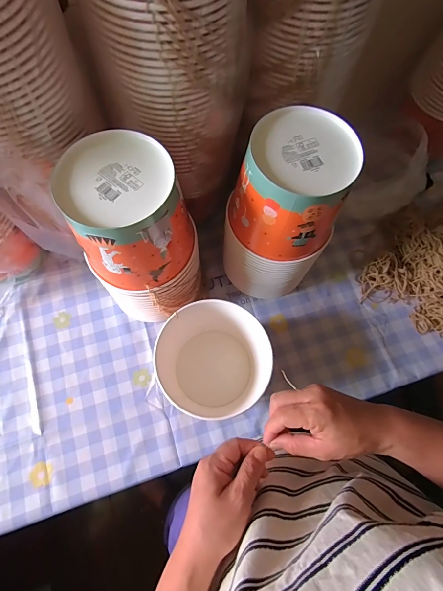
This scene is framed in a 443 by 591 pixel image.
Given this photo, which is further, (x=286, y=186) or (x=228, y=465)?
(x=286, y=186)

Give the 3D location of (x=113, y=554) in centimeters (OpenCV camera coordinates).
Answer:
(-37.9, 91.0, 111.6)

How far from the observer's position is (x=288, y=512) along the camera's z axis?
30.9 cm

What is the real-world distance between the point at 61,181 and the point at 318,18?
31.6 cm

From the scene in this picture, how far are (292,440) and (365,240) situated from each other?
49.2 centimetres

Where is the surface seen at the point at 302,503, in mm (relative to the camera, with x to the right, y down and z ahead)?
(83, 210, 322)

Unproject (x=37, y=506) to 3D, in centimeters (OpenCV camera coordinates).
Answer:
(-28.6, 32.7, 49.3)

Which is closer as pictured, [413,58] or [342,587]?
[342,587]

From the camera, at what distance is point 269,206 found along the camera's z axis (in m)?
0.375

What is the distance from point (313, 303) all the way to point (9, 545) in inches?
54.63

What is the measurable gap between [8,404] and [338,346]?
588 mm

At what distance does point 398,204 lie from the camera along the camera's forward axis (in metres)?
0.615

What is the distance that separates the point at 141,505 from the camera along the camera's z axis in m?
1.168

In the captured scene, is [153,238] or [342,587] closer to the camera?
[342,587]

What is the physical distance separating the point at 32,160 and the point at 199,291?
13.02 inches

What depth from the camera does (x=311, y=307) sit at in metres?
0.611

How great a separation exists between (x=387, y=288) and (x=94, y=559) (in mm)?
1314

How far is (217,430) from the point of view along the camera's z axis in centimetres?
53.7

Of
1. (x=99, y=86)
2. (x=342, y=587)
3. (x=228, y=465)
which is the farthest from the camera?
(x=99, y=86)

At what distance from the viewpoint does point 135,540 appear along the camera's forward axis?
1.128 meters

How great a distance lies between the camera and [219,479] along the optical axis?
12.21 inches

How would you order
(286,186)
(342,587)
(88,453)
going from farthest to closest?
1. (88,453)
2. (286,186)
3. (342,587)

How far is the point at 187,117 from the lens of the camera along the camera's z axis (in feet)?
1.251
